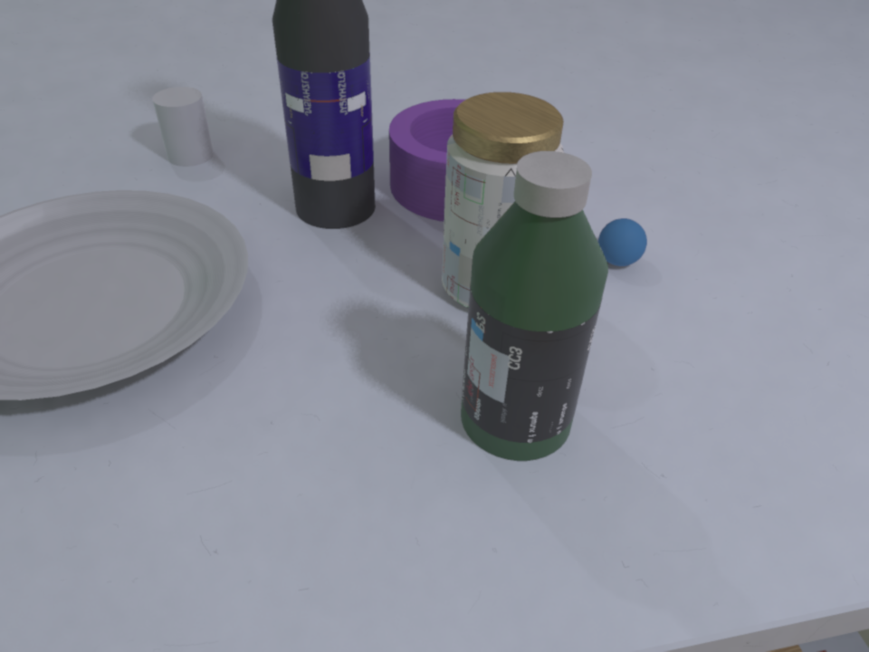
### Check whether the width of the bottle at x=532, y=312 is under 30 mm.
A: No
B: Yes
A

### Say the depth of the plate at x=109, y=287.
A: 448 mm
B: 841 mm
A

